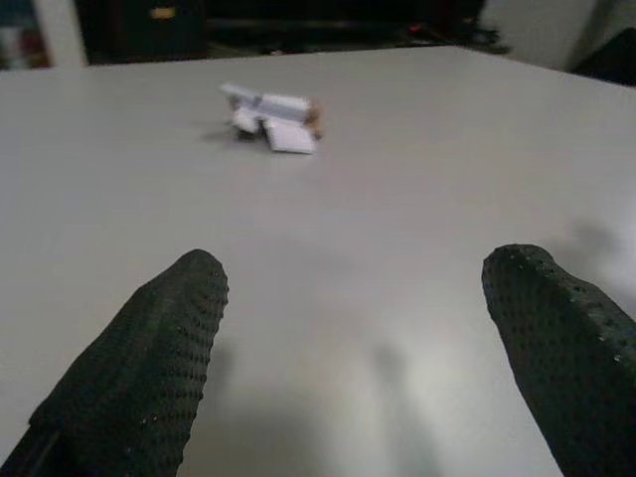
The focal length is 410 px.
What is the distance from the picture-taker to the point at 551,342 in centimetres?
7.4

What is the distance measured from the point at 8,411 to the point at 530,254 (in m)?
0.178

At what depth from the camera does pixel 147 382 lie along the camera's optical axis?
0.200ft

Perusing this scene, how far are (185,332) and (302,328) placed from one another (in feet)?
0.396

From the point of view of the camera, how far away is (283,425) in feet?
0.489

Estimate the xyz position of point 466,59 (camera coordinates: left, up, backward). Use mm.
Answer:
(-289, 357, -806)

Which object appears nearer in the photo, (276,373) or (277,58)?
(276,373)

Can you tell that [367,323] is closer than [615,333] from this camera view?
No

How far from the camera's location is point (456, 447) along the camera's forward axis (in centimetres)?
14.9

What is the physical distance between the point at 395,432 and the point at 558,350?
98 mm

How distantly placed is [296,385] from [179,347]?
0.104m

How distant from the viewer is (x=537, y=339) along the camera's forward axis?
7.9 centimetres

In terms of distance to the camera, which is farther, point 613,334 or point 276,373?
point 276,373

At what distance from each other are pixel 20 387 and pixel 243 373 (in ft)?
0.276

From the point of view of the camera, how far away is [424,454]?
0.146 meters

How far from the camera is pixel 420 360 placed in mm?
182

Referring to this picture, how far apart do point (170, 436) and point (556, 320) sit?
0.231 feet

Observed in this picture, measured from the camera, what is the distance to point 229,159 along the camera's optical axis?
0.338 metres

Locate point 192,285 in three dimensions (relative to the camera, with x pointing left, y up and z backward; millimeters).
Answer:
(26, -10, -80)

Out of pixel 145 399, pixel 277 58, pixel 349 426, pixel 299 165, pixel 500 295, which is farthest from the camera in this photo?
pixel 277 58

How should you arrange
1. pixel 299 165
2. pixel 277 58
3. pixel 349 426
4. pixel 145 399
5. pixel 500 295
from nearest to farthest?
pixel 145 399 < pixel 500 295 < pixel 349 426 < pixel 299 165 < pixel 277 58

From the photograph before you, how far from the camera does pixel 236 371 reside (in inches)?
6.54

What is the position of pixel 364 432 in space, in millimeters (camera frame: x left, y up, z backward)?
(-16, -73, -151)
